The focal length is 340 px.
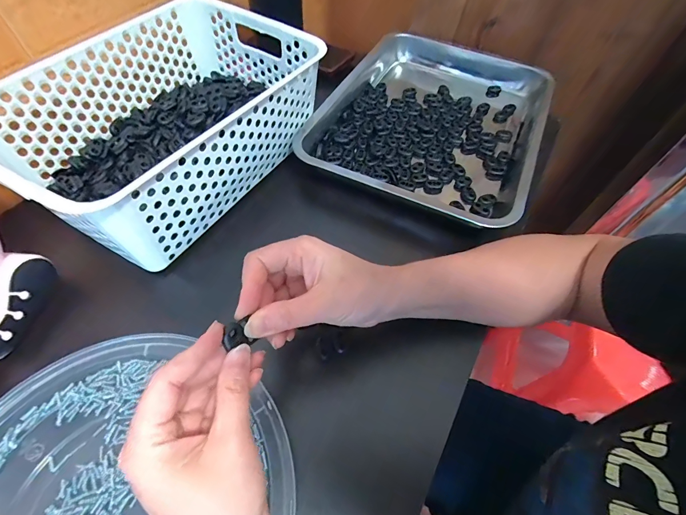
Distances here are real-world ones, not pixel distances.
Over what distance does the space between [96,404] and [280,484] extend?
6.16 inches

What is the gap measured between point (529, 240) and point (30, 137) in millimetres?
523

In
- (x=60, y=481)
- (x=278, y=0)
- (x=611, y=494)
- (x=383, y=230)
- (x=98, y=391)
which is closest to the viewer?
(x=611, y=494)

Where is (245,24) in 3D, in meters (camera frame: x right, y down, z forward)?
(-0.123, -0.294, 0.435)

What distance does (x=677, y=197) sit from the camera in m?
0.757

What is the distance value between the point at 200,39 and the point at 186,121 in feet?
0.529

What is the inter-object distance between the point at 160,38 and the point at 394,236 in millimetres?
388

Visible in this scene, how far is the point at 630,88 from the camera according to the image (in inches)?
30.96

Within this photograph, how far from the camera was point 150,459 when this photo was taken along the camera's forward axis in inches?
6.52

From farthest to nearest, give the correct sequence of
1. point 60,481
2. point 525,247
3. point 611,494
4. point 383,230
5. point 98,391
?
point 383,230
point 525,247
point 98,391
point 60,481
point 611,494

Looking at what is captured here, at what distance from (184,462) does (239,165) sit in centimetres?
26.9

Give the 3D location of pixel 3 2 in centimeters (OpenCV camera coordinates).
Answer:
(-33.4, -25.1, 33.9)

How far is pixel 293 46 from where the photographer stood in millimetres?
415

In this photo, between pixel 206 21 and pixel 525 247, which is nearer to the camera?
pixel 525 247

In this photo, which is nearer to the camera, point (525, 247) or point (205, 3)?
point (525, 247)

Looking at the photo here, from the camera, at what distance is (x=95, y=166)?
38.6cm

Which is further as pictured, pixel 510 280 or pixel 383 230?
pixel 383 230

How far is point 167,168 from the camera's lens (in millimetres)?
278

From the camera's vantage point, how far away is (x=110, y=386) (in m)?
0.275

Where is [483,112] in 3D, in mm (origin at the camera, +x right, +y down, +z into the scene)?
(222, -229, 545)

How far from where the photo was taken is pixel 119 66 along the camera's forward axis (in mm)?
408

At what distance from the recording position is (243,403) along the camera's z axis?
19.6 cm

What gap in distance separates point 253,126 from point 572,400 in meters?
0.791
